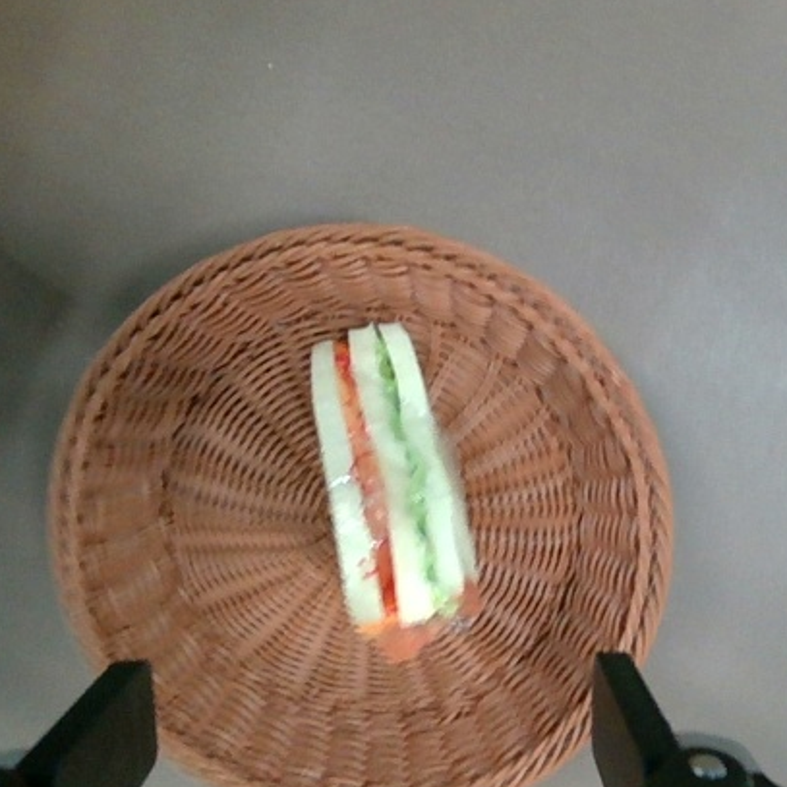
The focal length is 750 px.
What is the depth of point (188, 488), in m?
0.39
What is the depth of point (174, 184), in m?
0.38
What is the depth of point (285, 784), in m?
0.38
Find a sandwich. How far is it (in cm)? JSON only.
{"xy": [391, 499], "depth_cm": 29.9}
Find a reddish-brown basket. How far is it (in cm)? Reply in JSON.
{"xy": [202, 528], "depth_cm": 39.4}
